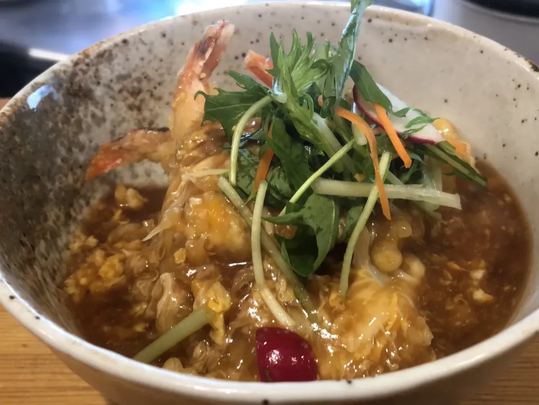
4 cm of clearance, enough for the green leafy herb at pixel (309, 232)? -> yep
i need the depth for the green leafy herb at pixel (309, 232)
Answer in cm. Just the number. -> 19.8
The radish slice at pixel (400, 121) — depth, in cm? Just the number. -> 21.4
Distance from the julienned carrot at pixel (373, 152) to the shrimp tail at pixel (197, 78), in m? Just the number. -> 0.072
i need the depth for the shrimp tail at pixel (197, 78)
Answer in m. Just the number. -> 0.241
